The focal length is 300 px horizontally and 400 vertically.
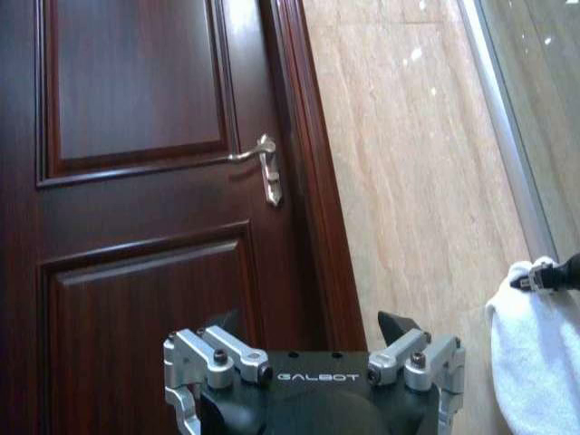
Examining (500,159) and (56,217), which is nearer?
(56,217)

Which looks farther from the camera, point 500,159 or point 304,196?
point 500,159

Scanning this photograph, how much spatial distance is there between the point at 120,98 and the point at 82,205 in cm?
21.5

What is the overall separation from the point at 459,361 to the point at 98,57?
0.891 meters

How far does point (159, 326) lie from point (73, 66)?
0.521 m

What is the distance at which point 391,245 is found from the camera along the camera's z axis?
2.214 ft

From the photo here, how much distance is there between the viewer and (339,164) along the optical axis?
689 mm

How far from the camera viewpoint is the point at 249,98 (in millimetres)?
781

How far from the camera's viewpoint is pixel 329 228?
2.077 ft

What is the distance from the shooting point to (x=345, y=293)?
2.003 feet

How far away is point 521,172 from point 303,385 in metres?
0.873

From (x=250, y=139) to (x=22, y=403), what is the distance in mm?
616

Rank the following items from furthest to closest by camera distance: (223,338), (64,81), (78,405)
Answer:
1. (64,81)
2. (78,405)
3. (223,338)

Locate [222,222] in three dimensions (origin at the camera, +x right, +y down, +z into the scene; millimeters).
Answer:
(-179, 6, 698)

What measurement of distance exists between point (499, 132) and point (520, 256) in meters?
0.255

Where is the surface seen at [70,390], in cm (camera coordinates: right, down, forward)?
(-44.7, 25.2, 56.5)

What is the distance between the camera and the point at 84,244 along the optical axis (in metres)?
0.623

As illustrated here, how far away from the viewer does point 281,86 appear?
75.1 centimetres

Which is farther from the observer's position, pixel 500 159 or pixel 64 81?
pixel 500 159

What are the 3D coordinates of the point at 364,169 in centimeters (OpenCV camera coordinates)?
(16.0, -8.8, 70.0)

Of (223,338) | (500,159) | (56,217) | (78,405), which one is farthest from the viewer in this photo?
(500,159)

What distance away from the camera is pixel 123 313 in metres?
0.616

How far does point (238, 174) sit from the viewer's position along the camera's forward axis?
0.731 meters
